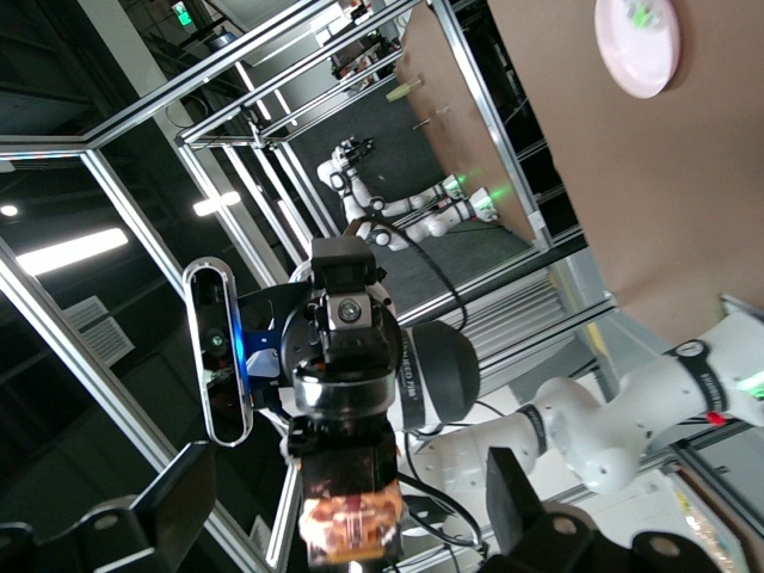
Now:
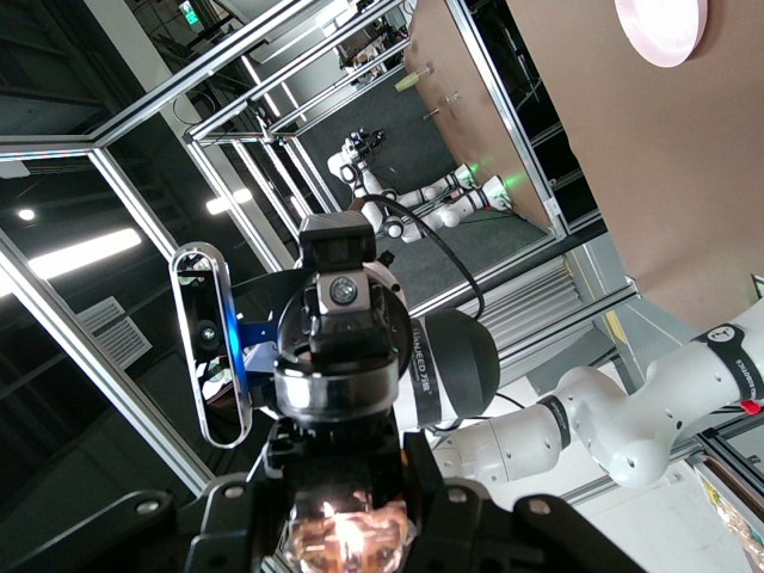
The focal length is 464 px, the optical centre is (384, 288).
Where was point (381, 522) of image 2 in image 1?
[379, 503]
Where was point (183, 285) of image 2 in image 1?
[194, 295]
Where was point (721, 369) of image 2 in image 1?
[689, 382]
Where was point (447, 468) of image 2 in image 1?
[428, 472]
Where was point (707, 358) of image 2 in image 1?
[676, 372]
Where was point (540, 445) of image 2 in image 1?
[518, 452]
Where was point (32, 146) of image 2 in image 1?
[27, 146]
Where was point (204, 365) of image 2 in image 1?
[212, 370]
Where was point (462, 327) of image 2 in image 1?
[447, 339]
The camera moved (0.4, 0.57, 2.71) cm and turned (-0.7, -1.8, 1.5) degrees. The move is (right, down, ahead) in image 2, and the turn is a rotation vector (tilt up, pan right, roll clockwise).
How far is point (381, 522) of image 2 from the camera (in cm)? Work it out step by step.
In image 1: (379, 503)
Lens distortion: small
With the camera's turn undone = (379, 503) rotated by (0.7, 1.8, -1.5) degrees = (399, 496)
Parallax in y = 496 - 522 = -26 px
Pixels from centre = 496 - 288 = 208 px
Depth = (focal length * move down - pixels from centre * move ahead) / parallax = (464 * 0.57 - 208 * 2.71) / (-26) = (264.48 - 563.68) / (-26) = -299.2 / (-26) = 11.5 cm
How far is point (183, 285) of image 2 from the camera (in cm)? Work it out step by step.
In image 1: (194, 295)
Lens distortion: small
With the camera's turn undone = (194, 295) rotated by (0.7, 1.8, -1.5) degrees = (211, 294)
Parallax in x = 211 - 183 = 28 px
Pixels from centre = 211 - 384 = -173 px
Depth = (focal length * move right - pixels from centre * move ahead) / parallax = (464 * 0.4 - (-173) * 2.71) / 28 = (185.6 - (-468.83)) / 28 = 654.43 / 28 = 23.4 cm
